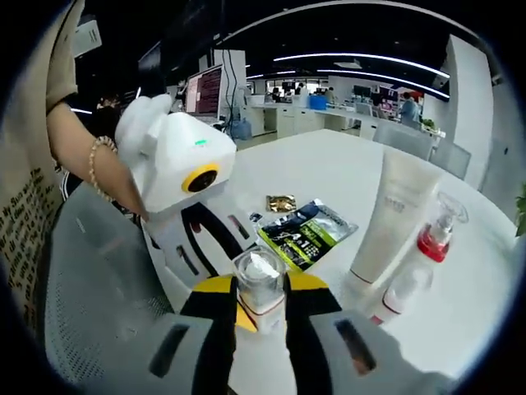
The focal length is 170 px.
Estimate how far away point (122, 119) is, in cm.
7.0
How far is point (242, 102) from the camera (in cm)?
333.8
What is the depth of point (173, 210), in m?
0.118
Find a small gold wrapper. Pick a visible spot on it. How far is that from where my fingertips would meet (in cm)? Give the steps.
Where the fingertips would meet: at (275, 267), depth ≈ 12.8 cm
Small gold wrapper: at (283, 203), depth ≈ 37.2 cm
Ahead = object depth − fingertip depth = 37.2 − 12.8 = 24.4 cm
Right of the fingertips ≈ 3.8 cm
Down from the fingertips ≈ -4.2 cm
Total distance = √(ahead² + right² + down²) = √(24.4² + 3.8² + (-4.2)²) = 25.0 cm
